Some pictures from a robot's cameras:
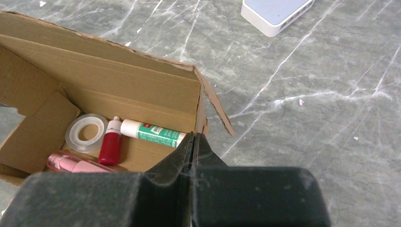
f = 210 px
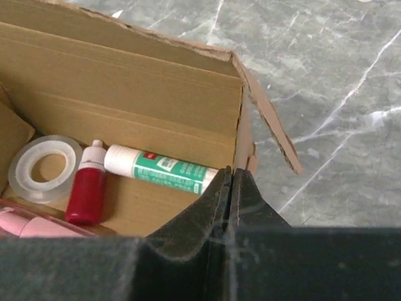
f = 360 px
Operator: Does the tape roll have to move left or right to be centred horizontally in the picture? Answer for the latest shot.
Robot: right
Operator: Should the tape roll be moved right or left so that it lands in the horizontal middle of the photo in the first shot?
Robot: right
